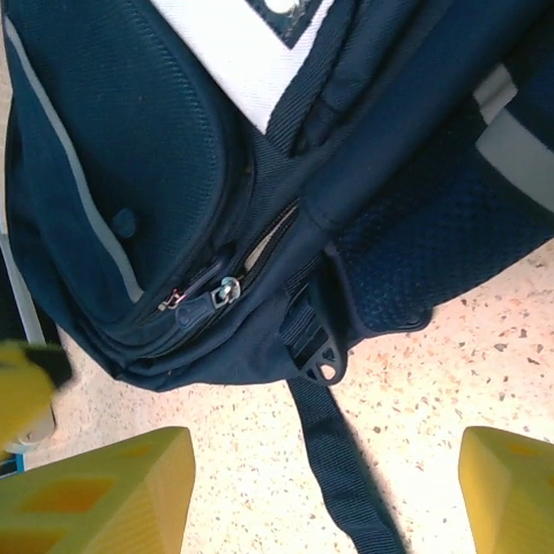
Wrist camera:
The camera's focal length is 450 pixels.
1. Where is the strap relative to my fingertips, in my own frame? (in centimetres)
right 0.8 / down 10.1 / forward 8.0
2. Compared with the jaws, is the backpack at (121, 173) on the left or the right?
left
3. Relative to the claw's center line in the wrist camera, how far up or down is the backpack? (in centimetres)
up 2.4
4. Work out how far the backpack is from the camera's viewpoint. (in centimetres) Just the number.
21.4
